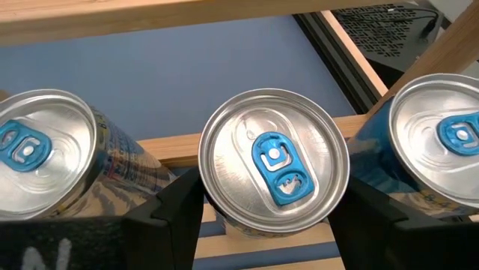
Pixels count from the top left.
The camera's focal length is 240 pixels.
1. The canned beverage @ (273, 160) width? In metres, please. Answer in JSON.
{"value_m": 0.050}
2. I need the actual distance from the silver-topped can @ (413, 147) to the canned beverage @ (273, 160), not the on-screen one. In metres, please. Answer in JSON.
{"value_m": 0.051}
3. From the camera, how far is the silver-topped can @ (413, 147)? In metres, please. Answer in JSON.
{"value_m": 0.087}
